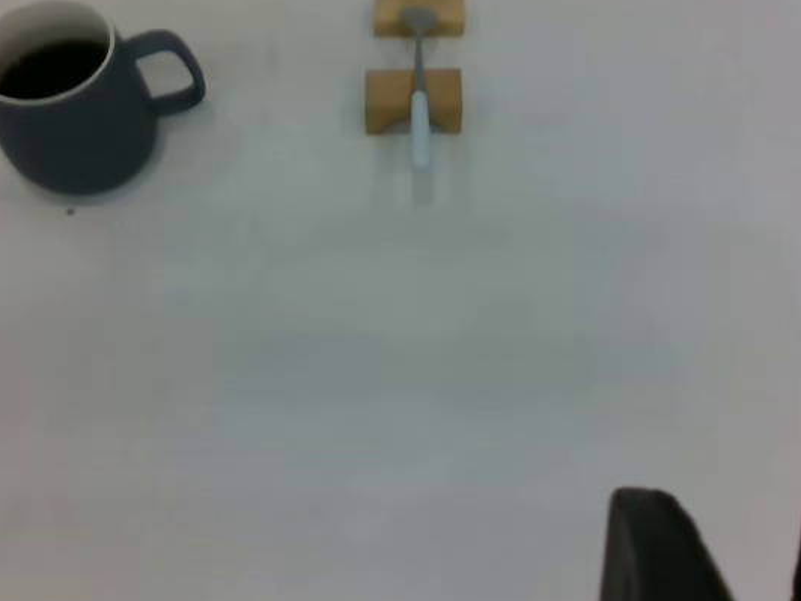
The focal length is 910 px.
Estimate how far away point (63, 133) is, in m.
0.51
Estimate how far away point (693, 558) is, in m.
0.10
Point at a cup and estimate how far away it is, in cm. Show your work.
Location: (57, 121)
Edges: (10, 161), (120, 34)
Size in pixels = √((120 − 10)² + (161 − 34)²) = 168 px
Real size ≈ 10.0 cm
Distance from the camera = focal length × real size ÷ size in pixels = 910 × 10.0 ÷ 168 = 54.2 cm
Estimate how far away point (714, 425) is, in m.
0.49
